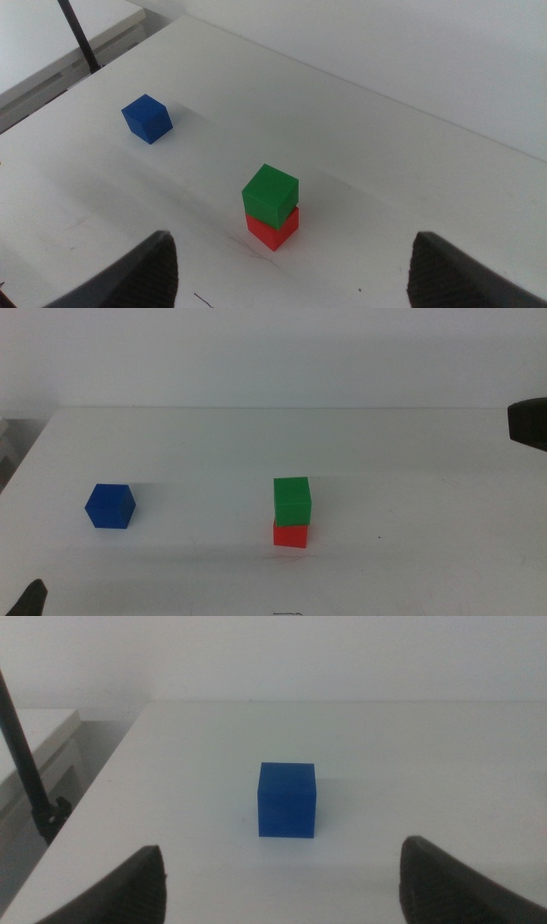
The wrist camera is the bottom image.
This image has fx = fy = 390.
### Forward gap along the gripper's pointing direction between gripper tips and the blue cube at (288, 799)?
0.196 m forward.

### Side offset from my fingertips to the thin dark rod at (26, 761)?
That's 0.280 m left.

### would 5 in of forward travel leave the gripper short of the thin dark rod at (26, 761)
Yes.

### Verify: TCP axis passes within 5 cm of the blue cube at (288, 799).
No.

